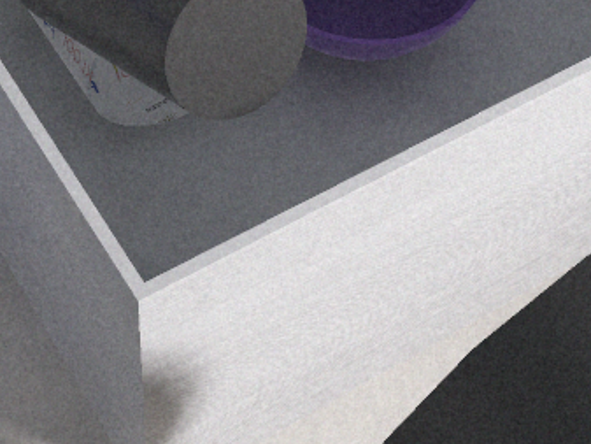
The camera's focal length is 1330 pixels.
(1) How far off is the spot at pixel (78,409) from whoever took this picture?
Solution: about 552 millimetres
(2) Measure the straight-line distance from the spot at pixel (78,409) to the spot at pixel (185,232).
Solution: about 95 millimetres
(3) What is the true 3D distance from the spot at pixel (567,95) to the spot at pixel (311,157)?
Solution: about 191 millimetres
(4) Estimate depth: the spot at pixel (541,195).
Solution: about 513 millimetres
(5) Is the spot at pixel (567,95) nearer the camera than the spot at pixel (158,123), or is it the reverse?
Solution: the spot at pixel (567,95)
